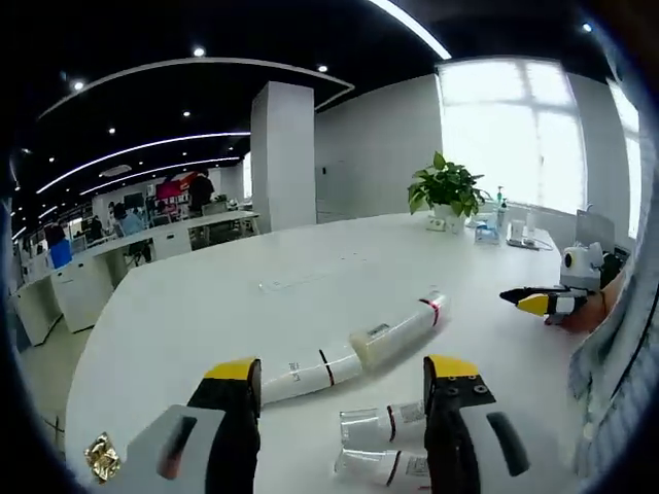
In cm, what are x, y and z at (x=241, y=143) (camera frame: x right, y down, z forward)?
(-246.2, -295.8, 453.8)

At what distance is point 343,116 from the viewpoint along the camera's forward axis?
298.5 cm

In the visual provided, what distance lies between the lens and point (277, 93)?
2.144 meters

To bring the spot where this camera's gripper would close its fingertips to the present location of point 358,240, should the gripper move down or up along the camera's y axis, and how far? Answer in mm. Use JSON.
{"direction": "up", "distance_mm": 123}

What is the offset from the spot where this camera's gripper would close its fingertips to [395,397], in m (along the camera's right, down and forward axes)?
(0.059, 0.085, 0.055)

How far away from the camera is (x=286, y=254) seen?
651 mm

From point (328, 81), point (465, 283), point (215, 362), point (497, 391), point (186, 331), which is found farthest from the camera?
point (328, 81)

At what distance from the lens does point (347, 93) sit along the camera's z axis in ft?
8.802

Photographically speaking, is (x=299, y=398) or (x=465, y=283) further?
(x=465, y=283)

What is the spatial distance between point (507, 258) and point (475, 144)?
188.2cm

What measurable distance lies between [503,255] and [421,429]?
677 millimetres

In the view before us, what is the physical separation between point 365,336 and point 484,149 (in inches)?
93.26

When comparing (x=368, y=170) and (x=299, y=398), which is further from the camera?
(x=368, y=170)

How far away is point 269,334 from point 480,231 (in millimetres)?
845

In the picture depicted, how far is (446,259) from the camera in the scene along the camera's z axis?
1.814 ft

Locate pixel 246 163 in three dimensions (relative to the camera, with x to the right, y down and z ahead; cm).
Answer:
(-227.7, -240.6, 465.6)

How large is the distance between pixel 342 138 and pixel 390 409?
3606 mm

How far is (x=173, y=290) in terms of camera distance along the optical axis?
0.411m

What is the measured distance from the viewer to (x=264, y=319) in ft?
1.052

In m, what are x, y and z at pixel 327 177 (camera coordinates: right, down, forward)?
(-0.184, -1.414, 3.526)

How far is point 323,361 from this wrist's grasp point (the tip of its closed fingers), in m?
0.092

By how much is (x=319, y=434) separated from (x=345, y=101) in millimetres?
3908

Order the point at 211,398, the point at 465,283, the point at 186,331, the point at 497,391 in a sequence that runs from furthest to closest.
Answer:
1. the point at 465,283
2. the point at 186,331
3. the point at 497,391
4. the point at 211,398

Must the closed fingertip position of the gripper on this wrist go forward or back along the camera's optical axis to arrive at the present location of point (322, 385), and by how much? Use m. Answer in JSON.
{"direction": "forward", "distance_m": 0.064}

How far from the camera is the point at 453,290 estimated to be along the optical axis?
1.256ft

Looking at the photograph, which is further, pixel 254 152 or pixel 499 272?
pixel 254 152

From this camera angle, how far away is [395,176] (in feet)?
8.328
